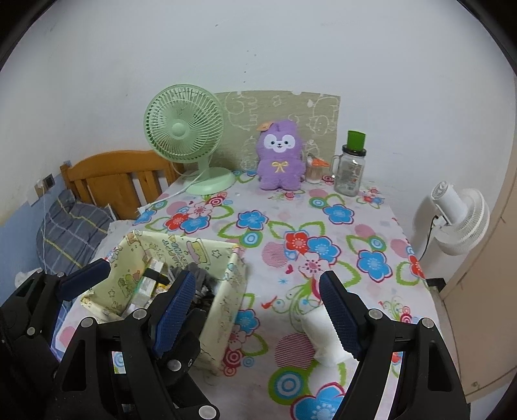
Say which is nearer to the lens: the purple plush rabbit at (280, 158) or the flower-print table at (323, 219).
flower-print table

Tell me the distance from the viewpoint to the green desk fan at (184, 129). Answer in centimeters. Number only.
41.5

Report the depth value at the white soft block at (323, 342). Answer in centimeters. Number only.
21.3

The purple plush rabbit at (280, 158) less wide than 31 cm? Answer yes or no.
Yes.

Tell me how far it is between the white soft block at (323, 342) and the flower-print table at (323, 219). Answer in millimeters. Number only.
303

